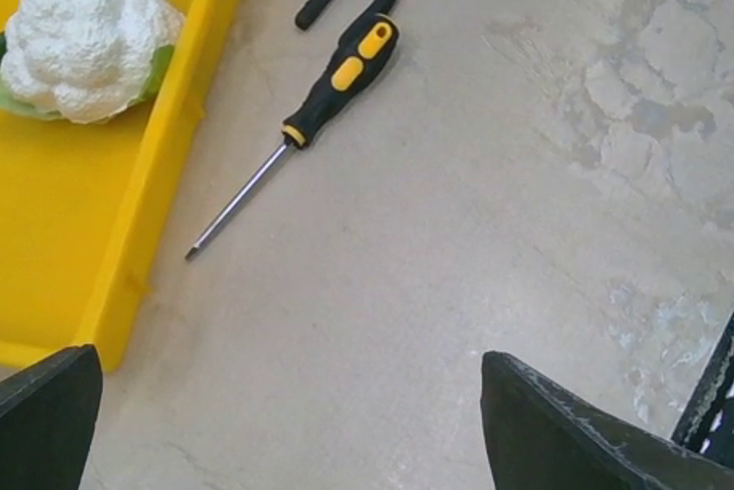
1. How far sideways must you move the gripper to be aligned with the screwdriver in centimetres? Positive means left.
-3.5
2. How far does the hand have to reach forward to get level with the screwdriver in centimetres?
30.4
